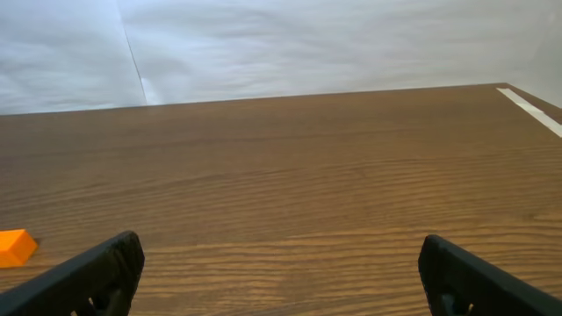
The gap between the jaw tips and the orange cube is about thirty-three centimetres.
